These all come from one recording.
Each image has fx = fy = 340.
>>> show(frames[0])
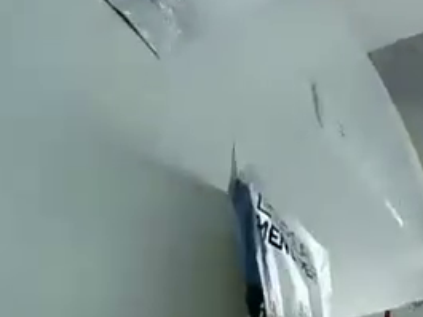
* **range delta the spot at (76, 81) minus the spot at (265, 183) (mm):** -59
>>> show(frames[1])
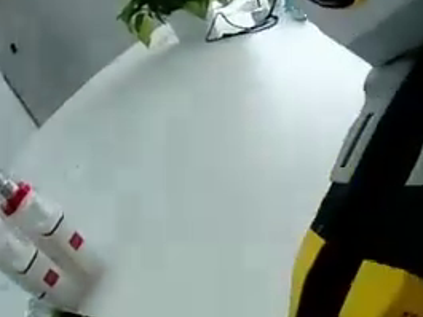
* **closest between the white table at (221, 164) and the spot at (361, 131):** spot at (361, 131)
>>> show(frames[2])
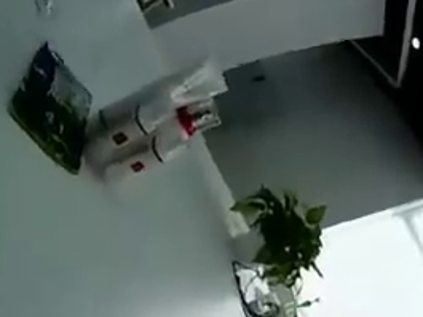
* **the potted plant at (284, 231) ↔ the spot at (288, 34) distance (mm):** 2239
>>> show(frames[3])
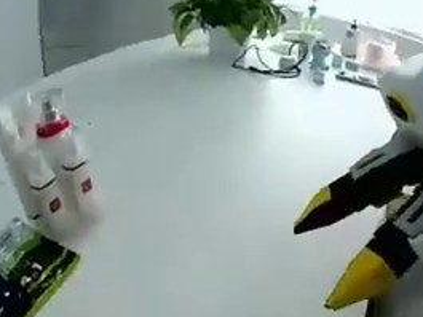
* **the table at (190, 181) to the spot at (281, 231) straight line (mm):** 159
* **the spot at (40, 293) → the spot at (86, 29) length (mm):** 3238
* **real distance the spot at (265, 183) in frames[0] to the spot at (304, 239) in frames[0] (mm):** 35
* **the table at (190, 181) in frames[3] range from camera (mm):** 485
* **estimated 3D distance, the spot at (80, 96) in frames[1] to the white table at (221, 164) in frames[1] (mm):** 943
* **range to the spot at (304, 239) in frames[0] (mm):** 163
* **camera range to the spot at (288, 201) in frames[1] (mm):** 316
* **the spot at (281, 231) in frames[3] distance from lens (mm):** 390
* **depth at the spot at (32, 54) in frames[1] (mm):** 2903
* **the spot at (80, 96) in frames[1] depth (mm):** 1172
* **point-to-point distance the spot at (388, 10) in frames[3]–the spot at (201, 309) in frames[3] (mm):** 2407
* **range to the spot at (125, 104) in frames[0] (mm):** 118
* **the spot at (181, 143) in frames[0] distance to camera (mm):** 131
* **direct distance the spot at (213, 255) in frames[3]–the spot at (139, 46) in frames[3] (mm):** 1286
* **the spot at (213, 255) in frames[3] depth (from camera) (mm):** 357
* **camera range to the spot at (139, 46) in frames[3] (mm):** 1436
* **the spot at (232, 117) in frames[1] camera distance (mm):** 502
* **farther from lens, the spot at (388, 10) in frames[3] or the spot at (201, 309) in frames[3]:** spot at (388, 10) in frames[3]
